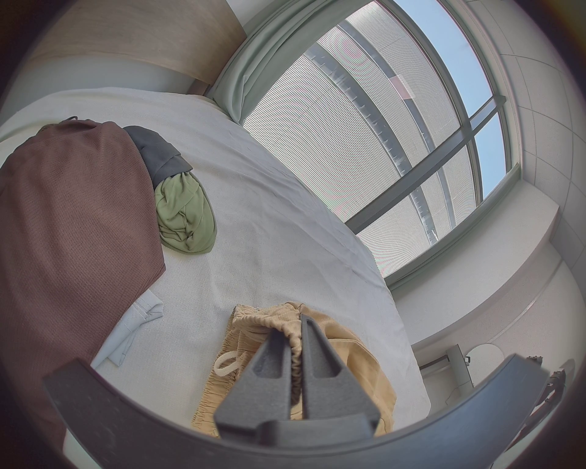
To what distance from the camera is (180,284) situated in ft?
0.558

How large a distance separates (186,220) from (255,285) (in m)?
0.149

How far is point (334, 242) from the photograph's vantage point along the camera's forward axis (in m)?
0.756

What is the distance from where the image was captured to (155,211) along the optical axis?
0.167m

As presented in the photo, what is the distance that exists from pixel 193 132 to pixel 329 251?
637 mm

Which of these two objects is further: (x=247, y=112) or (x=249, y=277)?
(x=247, y=112)

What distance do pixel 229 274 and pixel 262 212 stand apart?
0.221 m

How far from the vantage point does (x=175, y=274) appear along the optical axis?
0.565ft

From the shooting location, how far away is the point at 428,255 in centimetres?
152.1

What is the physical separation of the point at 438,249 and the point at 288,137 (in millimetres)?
2016

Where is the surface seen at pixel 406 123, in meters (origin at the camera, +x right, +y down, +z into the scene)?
(0.928, -0.914, 0.953)

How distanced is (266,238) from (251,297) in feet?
0.511

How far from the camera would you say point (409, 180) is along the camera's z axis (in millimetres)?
1186

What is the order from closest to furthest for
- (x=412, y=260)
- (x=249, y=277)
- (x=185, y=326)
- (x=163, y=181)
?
(x=185, y=326) → (x=163, y=181) → (x=249, y=277) → (x=412, y=260)

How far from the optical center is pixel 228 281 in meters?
0.226

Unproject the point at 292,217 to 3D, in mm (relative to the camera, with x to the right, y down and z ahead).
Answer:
(0, -60, 551)

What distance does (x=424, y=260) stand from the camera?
60.86 inches

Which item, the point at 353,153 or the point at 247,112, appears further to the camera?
the point at 353,153

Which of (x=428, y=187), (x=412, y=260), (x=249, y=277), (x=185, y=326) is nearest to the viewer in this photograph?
(x=185, y=326)

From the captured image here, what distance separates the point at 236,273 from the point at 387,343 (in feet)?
2.125

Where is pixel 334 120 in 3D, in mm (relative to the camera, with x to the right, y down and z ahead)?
(297, -818, 964)

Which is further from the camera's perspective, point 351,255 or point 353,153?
point 353,153

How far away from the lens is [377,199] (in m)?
1.377
